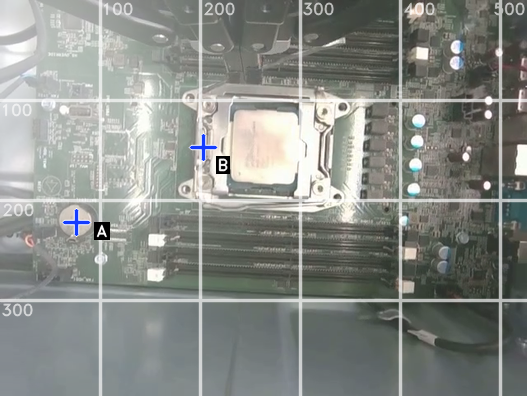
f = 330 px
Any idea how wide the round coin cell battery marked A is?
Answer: Maybe 23 mm.
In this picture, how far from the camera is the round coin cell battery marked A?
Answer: Roughly 198 mm.
